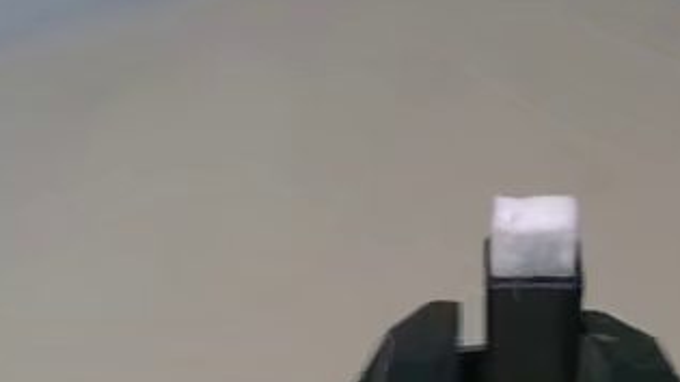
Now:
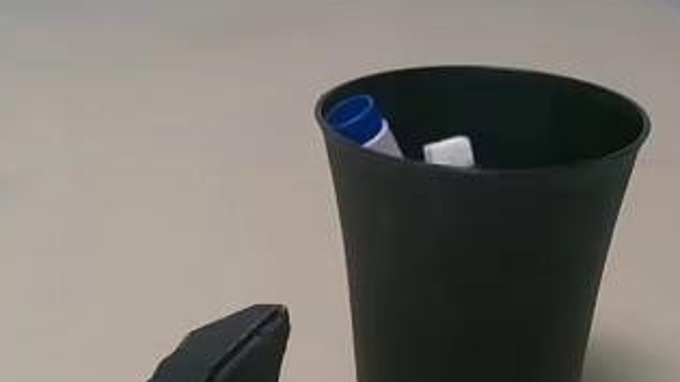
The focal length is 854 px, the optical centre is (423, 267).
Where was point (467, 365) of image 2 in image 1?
out of view
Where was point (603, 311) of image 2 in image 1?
out of view
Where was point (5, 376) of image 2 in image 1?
out of view
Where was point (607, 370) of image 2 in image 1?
out of view
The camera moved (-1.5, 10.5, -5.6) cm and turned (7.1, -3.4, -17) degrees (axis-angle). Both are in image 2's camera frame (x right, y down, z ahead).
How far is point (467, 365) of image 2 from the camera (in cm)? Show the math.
Match in image 1: out of view, so can't triangulate
Depth by eye ≈ 20.6 cm
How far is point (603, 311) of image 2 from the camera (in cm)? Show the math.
Match in image 1: out of view, so can't triangulate
Depth by eye ≈ 35.2 cm
